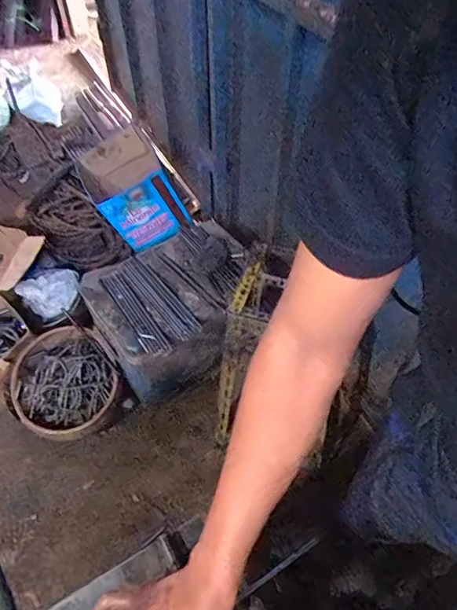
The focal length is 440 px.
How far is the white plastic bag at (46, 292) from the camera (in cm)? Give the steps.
Edges: (14, 291), (78, 291)
Real span: about 22.9 cm
Apparent span = 78 - 14 = 64 px
Distance from the camera = focal length * real span / apparent span = 440 * 22.9 / 64 = 157.4 cm
